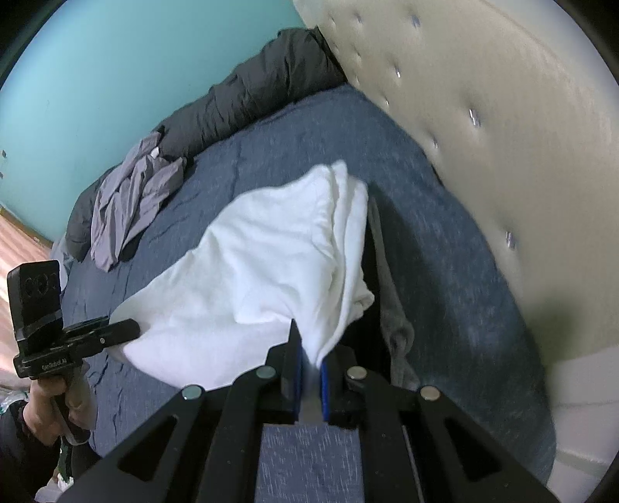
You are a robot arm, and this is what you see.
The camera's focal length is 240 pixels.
The photo places the surface at (x=443, y=160) at a depth of 278 mm.
Seen from the camera, the surface at (x=296, y=348) lies at a depth of 95 mm.
Between the surface at (x=162, y=121) and the surface at (x=421, y=363), the nearer to the camera turns out to be the surface at (x=421, y=363).
The surface at (x=200, y=397) has a depth from the camera of 64 mm.
Looking through the camera, the surface at (x=477, y=118) is about 152 mm away.
From the viewpoint of this photo, the surface at (x=456, y=187) is 273 mm away.
